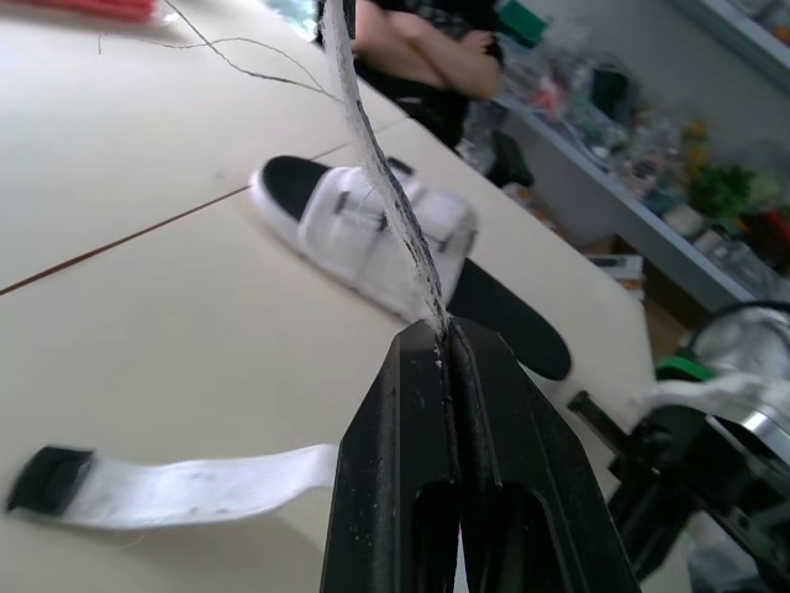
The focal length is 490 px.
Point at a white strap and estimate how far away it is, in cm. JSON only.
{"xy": [121, 494], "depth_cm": 15.3}
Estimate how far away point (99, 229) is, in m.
0.224
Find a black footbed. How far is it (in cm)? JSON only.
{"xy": [549, 355], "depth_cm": 34.0}
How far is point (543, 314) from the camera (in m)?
0.405
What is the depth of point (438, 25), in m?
1.204
